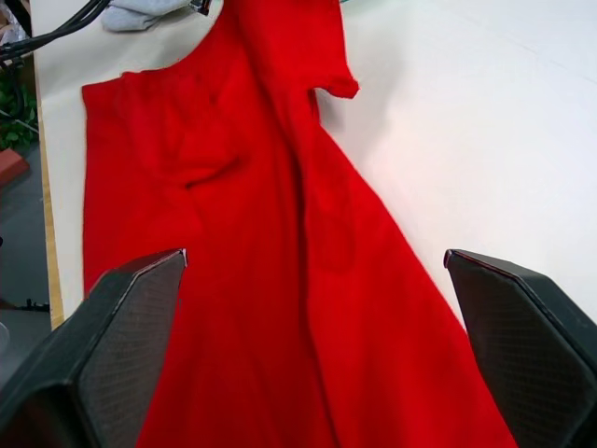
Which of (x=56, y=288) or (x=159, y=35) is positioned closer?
(x=56, y=288)

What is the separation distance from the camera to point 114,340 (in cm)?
6.2

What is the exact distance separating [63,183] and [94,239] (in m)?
0.064

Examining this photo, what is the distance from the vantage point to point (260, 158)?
234 mm

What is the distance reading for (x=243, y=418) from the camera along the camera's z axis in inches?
5.93

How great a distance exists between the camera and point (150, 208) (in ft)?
0.729

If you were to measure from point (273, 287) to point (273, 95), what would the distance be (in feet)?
0.424

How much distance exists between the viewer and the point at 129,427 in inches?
2.62

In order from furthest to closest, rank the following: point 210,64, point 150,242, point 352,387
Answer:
1. point 210,64
2. point 150,242
3. point 352,387

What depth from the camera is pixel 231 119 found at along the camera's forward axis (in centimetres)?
25.3

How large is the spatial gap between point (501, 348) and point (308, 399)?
9.9cm

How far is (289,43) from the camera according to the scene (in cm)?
23.9

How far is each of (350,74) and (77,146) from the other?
8.08 inches

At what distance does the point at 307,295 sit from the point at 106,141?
19.3 cm

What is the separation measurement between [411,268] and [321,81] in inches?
5.20

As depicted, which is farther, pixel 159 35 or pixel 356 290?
pixel 159 35

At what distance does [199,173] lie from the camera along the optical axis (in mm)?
233

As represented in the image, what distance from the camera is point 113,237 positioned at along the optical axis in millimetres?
212

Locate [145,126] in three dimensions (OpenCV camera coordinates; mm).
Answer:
(-112, -69, 266)

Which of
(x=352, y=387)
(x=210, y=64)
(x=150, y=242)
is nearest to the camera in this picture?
(x=352, y=387)

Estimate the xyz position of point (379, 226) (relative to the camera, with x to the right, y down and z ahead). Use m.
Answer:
(0.042, 0.003, 0.194)

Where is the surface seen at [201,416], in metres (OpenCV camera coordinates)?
(-0.041, 0.082, 0.152)
